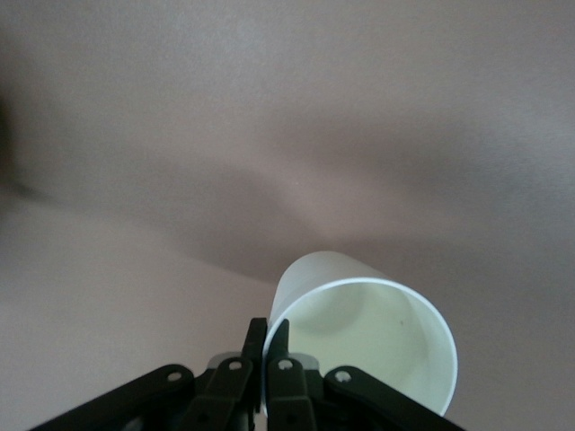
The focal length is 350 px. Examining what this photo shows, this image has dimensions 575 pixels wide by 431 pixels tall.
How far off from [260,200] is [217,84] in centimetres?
7.9

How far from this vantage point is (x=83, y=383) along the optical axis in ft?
1.042

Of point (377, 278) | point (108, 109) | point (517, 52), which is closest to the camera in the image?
point (377, 278)

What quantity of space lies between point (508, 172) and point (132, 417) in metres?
0.234

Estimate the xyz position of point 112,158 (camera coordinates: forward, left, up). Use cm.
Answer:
(24.2, 12.4, 4.3)

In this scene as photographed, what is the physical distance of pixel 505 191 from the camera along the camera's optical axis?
8.72 inches

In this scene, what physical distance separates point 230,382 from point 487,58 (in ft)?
0.703

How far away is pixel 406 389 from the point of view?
16.3cm

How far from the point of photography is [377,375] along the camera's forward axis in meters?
0.181

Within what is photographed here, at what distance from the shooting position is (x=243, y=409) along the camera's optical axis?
0.331 ft

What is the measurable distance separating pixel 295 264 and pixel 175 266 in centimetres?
9.5

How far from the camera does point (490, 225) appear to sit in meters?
0.230

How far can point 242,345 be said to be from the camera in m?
0.283

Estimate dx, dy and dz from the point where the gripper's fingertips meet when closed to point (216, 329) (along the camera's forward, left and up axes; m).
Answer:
(0.116, 0.050, -0.026)

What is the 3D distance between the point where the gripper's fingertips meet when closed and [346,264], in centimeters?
6.0

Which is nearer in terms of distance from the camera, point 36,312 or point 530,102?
point 530,102

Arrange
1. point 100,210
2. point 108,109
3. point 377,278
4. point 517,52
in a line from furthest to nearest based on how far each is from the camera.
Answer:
point 100,210, point 108,109, point 517,52, point 377,278

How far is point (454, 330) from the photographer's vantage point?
259 mm

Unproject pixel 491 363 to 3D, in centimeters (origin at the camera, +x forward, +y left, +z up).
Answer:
(26.5, -15.4, -11.0)

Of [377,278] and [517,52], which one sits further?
[517,52]

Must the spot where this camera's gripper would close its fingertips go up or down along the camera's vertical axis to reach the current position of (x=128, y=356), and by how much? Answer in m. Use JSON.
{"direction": "down", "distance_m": 0.057}

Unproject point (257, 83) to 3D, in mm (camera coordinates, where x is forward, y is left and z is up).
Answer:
(216, 20, 85)

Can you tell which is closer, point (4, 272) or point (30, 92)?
point (30, 92)

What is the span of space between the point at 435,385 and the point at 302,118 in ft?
0.534

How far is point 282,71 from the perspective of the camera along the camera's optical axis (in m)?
0.212

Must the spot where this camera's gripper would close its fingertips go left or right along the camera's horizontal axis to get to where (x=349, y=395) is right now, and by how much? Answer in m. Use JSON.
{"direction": "right", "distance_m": 0.028}

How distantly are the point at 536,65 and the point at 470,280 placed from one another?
13.9 cm
